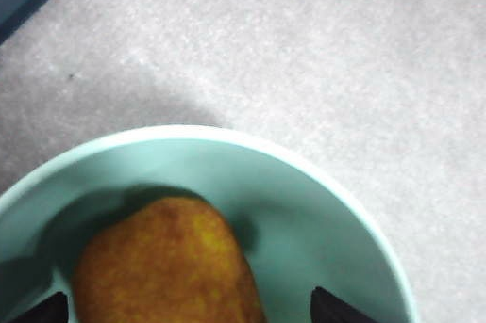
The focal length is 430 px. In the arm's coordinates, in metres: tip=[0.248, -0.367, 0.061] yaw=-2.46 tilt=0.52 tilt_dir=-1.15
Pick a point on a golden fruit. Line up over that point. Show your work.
Golden fruit: at (172, 312)
Going straight down, the gripper lands at: (194, 302)
Error right in the picture ~ -0.008 m
Error up in the picture ~ -0.002 m
Picture right, in the arm's axes = (cos(yaw), sin(yaw)) = (cos(-2.46), sin(-2.46)) = (-0.777, -0.630)
Picture up, in the arm's axes = (-sin(yaw), cos(yaw)) = (0.630, -0.777)
Move = error right * picture right + error up * picture up = -0.008 * (-0.777, -0.630) + (-0.002) * (0.630, -0.777) = (0.005, 0.007) m
New position = tip + move = (0.248, -0.367) + (0.005, 0.007) = (0.253, -0.360) m
Distance to move = sqrt(0.005**2 + 0.007**2) = 0.009 m
Lined up before the move (within 0.02 m)? 0.009 < 0.02, so yes
